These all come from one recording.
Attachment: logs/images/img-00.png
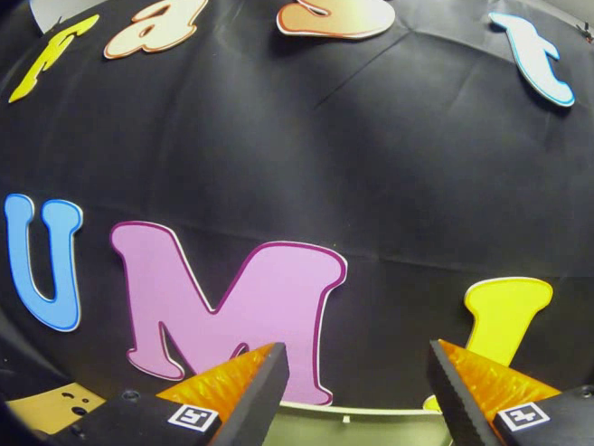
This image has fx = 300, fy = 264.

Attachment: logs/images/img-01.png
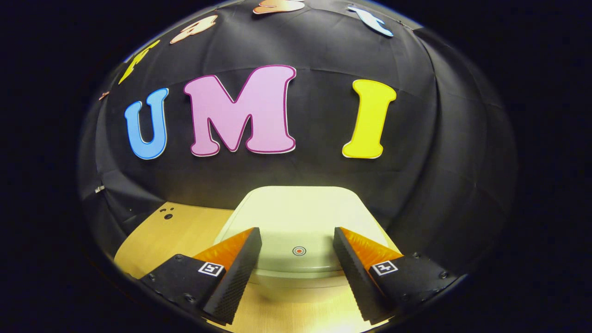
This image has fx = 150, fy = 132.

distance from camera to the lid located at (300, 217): 20 centimeters
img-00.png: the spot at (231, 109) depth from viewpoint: 36 centimeters
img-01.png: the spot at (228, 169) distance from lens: 47 centimeters
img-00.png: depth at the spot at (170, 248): 36 centimeters
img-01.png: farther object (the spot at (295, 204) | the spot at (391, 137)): the spot at (391, 137)
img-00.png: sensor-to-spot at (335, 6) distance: 34 centimeters
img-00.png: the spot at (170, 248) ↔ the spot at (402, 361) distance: 35 centimeters
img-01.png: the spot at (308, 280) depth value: 11 centimeters
